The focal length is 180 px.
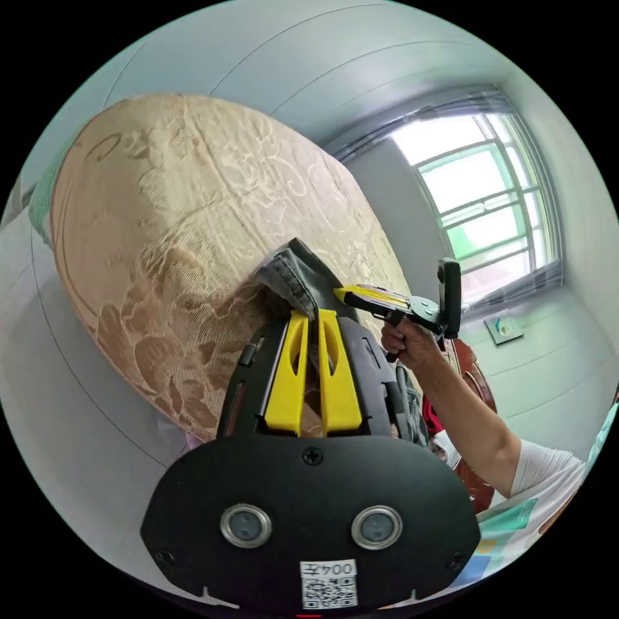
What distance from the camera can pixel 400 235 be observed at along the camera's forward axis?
6.932 ft

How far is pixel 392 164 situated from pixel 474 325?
2651 mm

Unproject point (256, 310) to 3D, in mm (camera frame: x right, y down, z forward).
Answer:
(-66, -6, 215)

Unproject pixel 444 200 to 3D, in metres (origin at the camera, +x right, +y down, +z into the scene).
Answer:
(1.780, -1.537, 1.737)

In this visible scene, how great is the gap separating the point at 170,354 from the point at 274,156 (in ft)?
1.671

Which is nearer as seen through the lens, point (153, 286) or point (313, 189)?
point (153, 286)

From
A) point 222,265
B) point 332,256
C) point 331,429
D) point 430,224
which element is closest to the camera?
point 331,429

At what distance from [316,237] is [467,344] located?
2872 millimetres

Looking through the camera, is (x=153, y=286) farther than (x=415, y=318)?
No

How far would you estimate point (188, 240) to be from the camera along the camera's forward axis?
0.532 ft

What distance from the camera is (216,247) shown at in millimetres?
192

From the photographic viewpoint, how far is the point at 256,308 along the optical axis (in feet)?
0.708

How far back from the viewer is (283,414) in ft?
0.210

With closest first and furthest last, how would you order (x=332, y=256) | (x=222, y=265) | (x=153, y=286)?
(x=153, y=286)
(x=222, y=265)
(x=332, y=256)

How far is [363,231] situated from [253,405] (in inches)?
37.58

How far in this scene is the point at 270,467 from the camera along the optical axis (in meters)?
0.042

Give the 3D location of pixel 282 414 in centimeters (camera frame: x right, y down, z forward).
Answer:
(-1.1, 3.8, 6.4)

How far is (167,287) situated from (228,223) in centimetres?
12.4

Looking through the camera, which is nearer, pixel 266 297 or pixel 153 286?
pixel 153 286

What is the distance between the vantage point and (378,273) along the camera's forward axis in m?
0.813

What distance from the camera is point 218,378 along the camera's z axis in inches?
6.99

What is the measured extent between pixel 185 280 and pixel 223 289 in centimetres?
4.4

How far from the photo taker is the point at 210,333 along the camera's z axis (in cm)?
17.0
